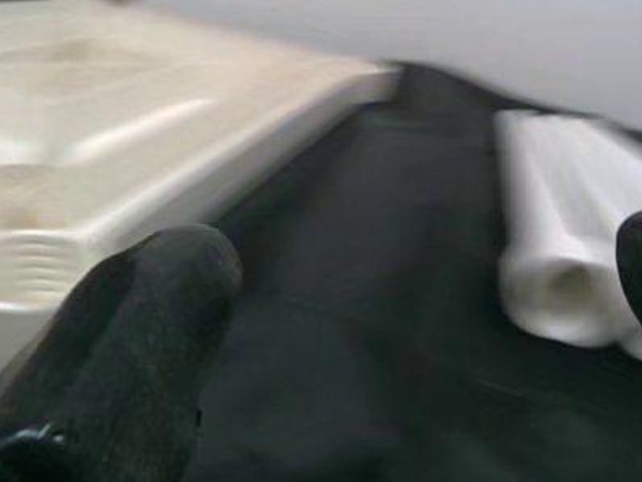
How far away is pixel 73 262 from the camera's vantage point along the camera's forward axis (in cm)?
18.5

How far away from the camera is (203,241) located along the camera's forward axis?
0.079 m

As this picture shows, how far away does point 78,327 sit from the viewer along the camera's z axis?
6.5 cm

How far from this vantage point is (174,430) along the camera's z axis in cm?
7.5

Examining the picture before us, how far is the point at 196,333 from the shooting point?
8.8 centimetres

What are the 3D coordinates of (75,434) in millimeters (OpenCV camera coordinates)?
(-22, 17, 62)

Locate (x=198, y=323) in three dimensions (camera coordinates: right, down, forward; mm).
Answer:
(-16, 11, 89)

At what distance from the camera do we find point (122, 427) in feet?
0.222

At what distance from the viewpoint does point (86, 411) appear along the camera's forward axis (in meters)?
0.066

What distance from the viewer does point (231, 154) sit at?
0.280 meters

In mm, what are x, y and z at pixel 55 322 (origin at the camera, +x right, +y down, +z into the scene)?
(-25, 8, 66)

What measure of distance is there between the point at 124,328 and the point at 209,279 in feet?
0.036

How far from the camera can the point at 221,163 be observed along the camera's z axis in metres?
0.271
